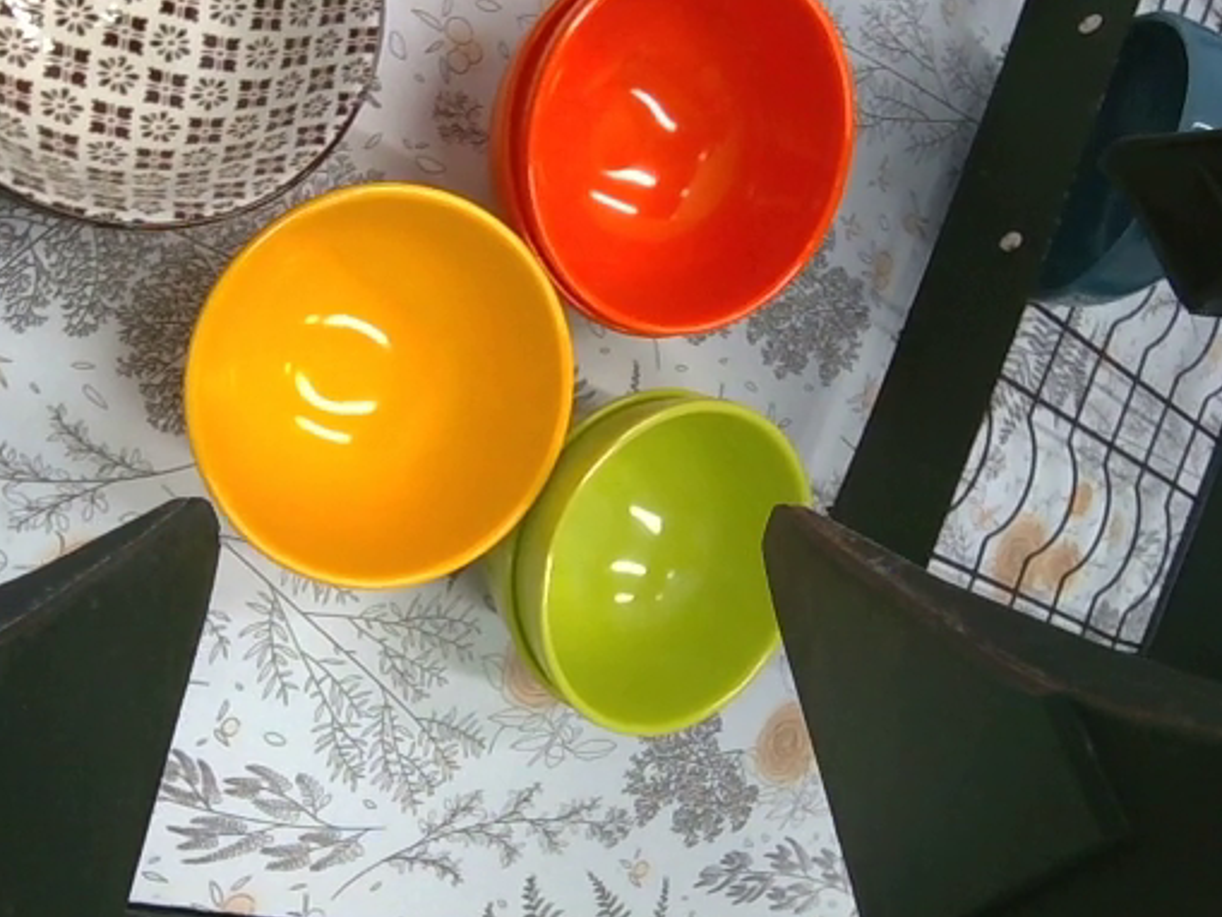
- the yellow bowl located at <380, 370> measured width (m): 0.109
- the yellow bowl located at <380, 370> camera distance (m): 0.292
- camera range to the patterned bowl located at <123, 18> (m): 0.242
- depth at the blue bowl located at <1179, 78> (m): 0.355
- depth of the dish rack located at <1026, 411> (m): 0.478
